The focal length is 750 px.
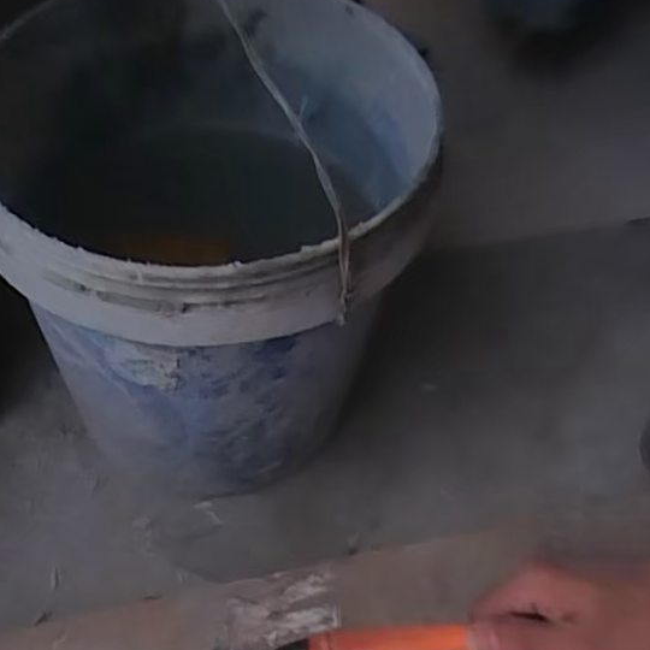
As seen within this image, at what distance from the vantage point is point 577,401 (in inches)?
29.67

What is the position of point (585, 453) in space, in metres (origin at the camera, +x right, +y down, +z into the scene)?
(0.238, 0.119, 0.708)

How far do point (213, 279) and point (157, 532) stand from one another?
0.322 meters

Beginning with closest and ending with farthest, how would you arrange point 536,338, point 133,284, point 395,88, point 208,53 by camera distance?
point 133,284 < point 395,88 < point 208,53 < point 536,338

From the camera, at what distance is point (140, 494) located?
641 millimetres

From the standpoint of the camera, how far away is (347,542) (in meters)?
0.637

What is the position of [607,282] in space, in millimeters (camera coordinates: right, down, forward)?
(311, -46, 867)

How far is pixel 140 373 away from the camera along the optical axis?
18.57 inches

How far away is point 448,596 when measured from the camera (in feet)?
1.851

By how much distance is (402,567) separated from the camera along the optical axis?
0.569m

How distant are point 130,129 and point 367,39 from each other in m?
0.196

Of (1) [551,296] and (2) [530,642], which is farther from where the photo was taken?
(1) [551,296]

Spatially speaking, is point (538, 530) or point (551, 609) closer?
point (551, 609)

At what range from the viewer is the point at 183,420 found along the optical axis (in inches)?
20.63

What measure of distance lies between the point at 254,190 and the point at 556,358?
0.365 m

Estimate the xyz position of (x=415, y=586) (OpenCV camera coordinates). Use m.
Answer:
(0.068, 0.199, 0.566)

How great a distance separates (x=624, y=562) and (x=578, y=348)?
1.305 ft

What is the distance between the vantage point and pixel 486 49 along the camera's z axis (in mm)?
1170

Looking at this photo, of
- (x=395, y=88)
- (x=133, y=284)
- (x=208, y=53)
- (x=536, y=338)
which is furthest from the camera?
(x=536, y=338)

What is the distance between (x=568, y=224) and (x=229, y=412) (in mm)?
577

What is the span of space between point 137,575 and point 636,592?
1.240 ft

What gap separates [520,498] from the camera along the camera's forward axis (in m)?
0.662
